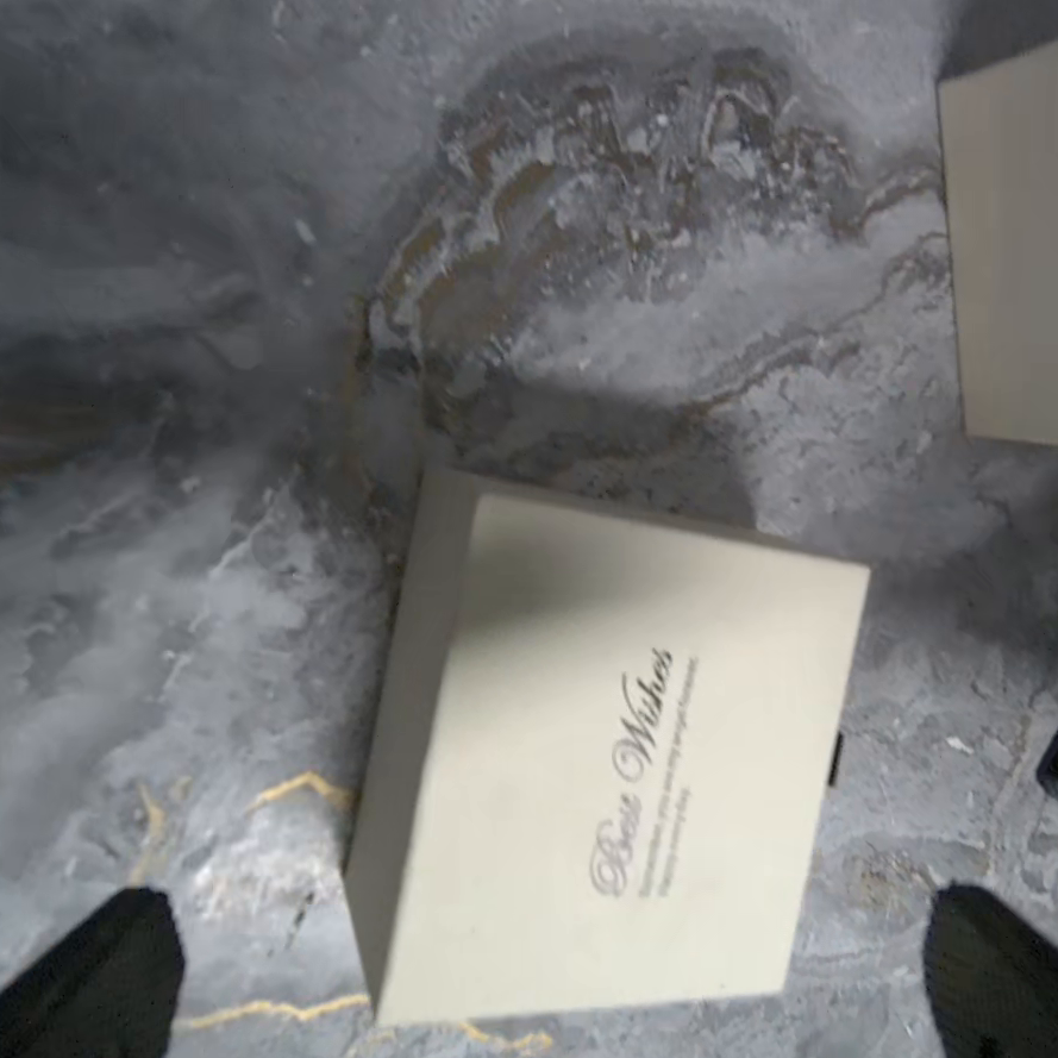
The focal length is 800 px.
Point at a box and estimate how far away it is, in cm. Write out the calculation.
Position in the image: (617, 669)
Edges: (548, 1010), (649, 515)
Span in the image = sqrt((649 - 548)**2 + (1010 - 515)**2) = 505 px
Physical span ~ 8.0 cm
Depth = focal length * physical span / span in the image = 800 * 8.0 / 505 = 12.7 cm
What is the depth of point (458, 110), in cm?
14.6
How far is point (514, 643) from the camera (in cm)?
12.4
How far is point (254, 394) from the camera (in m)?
0.138
